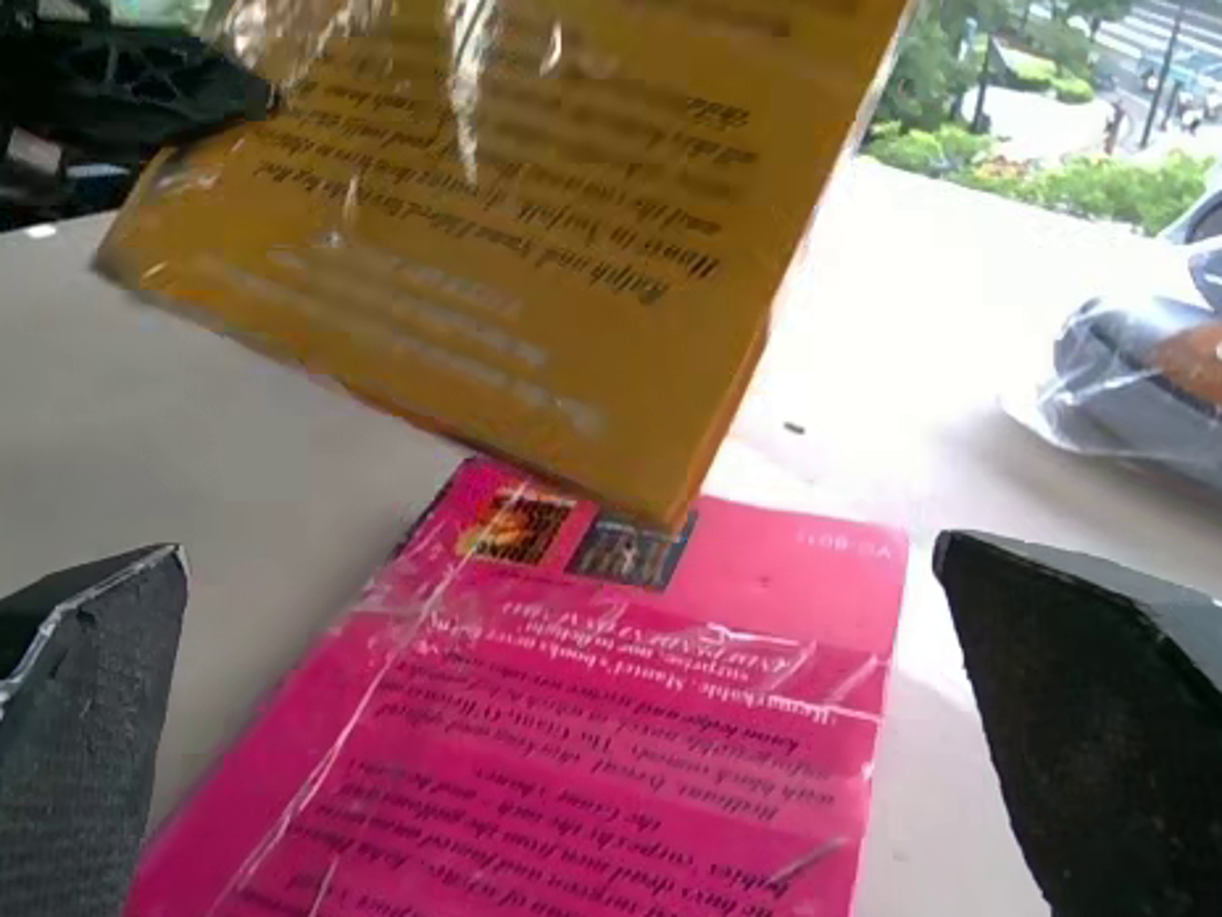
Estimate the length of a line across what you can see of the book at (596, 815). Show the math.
Real span ≈ 14.8 cm
Endpoints: (228, 758), (858, 857)
Span in the image = √((858 - 228)² + (857 - 758)²) = 638 px
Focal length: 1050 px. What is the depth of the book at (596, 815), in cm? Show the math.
Distance from the camera = focal length · real span / span in the image = 1050 · 14.8 / 638 = 24.4 cm
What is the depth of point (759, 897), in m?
0.214
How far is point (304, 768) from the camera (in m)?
0.255
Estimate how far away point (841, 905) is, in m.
0.211
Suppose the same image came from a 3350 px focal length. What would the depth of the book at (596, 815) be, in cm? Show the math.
Distance from the camera = focal length · real span / span in the image = 3350 · 14.8 / 638 = 77.7 cm
